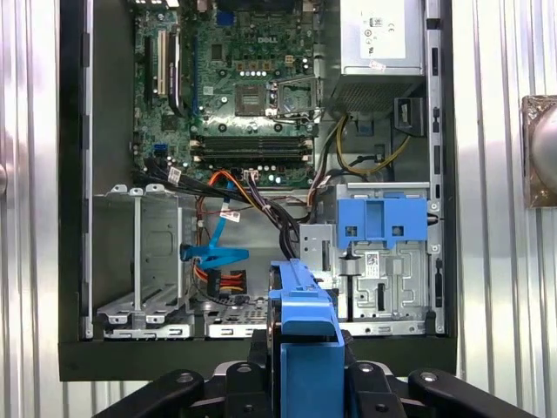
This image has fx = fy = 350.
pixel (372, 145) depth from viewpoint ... 478 mm
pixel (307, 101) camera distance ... 467 mm
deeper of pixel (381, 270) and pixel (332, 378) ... Pixel (381, 270)
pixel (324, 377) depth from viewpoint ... 115 mm
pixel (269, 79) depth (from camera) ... 467 mm
